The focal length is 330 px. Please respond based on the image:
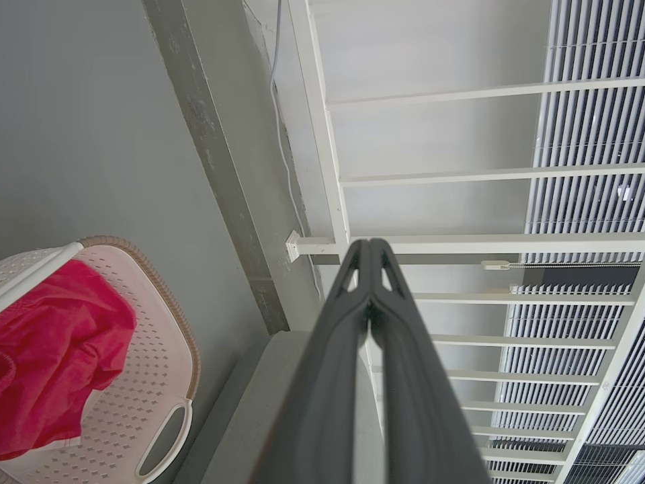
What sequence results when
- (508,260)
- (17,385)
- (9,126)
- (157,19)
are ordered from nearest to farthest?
(17,385) → (9,126) → (157,19) → (508,260)

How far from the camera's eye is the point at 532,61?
75.4cm

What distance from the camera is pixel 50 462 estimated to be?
41.8cm

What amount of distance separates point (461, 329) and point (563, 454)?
59.0cm

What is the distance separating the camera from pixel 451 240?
2.771 ft

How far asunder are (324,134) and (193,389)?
0.560m

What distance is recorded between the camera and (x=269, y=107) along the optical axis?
2.861 ft

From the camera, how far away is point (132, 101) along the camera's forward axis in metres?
0.561

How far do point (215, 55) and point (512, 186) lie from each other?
845 millimetres

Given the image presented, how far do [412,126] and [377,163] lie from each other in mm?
154

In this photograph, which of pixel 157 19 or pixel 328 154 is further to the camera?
pixel 328 154

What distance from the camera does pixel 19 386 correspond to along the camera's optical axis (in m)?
0.336

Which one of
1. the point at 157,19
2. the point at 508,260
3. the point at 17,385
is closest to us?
the point at 17,385

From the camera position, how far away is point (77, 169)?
0.479 m

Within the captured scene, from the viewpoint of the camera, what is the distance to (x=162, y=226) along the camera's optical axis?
0.626 metres

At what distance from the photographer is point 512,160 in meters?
0.906

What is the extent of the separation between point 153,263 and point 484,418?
128.0cm

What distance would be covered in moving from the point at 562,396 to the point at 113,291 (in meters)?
1.356

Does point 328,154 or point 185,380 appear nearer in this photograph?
point 185,380

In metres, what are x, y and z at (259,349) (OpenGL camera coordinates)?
(-0.143, -0.247, -0.786)

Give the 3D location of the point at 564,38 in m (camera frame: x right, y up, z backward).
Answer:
(0.464, 0.393, -0.562)

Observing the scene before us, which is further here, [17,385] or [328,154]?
[328,154]

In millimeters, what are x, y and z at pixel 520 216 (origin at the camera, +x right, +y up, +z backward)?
(614, 80, -960)
